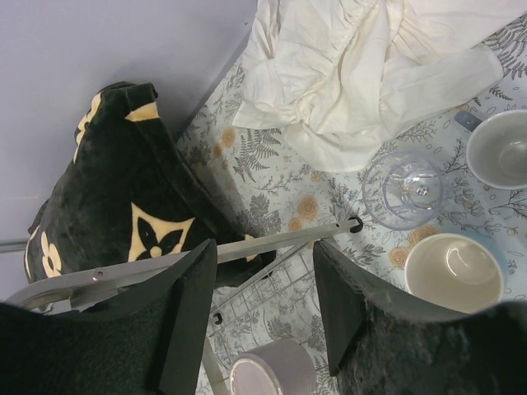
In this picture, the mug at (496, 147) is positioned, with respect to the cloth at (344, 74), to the right.
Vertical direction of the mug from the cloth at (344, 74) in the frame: down
